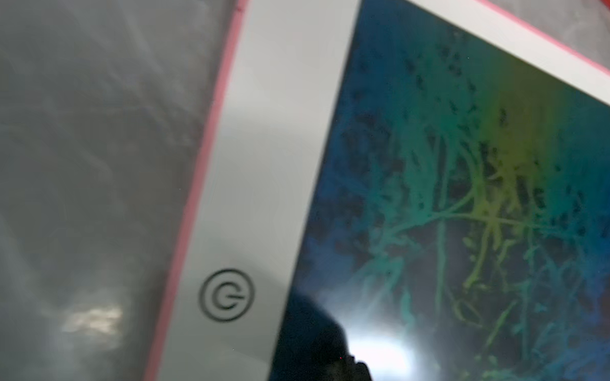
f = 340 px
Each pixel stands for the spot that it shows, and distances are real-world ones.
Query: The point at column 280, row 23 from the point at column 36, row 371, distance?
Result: Around 9.5 centimeters
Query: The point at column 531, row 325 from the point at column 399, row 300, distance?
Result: Around 5.5 centimeters
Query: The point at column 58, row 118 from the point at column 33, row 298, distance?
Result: Around 3.8 centimeters
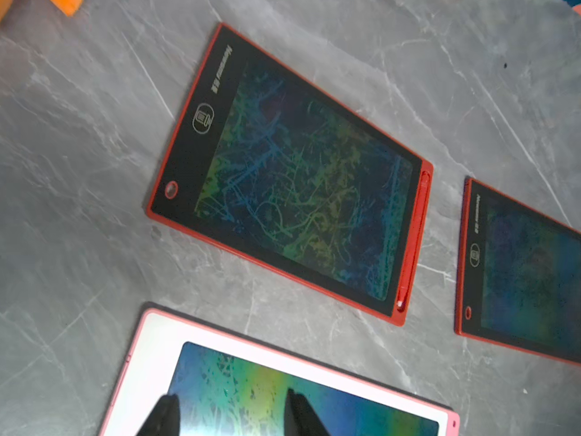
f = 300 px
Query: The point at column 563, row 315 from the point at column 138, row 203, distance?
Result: Around 45.2 centimeters
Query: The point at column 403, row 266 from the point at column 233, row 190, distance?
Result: Around 15.9 centimeters
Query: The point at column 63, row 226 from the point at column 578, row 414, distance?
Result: Around 51.8 centimeters
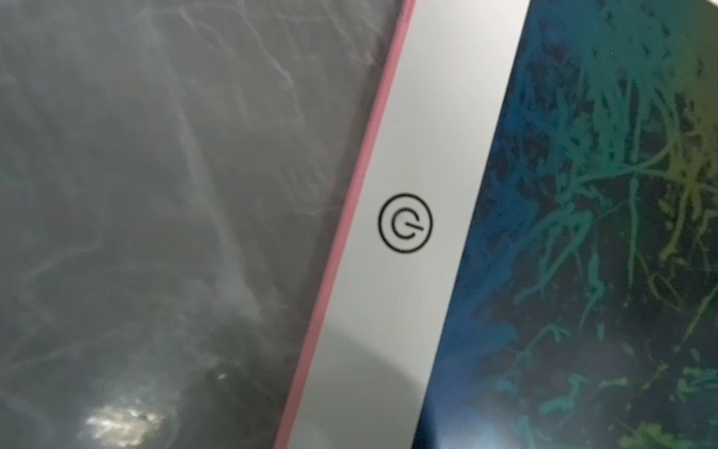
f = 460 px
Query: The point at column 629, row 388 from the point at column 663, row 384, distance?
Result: Around 1.1 centimeters
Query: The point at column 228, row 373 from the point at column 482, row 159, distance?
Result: Around 7.1 centimeters
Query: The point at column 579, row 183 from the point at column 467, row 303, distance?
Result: Around 4.1 centimeters
